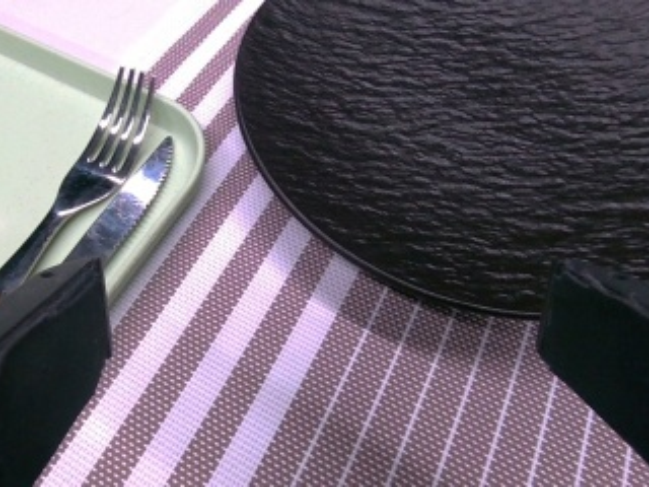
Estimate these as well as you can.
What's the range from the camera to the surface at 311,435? Approximately 5.6 in.
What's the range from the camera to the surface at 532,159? Approximately 7.4 in.
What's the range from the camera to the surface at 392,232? Approximately 6.3 in.
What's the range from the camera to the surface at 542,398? Approximately 6.0 in.
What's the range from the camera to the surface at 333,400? Approximately 5.8 in.
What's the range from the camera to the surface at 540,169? Approximately 7.3 in.
